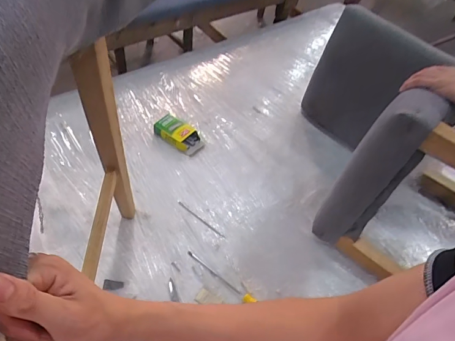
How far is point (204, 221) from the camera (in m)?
0.965
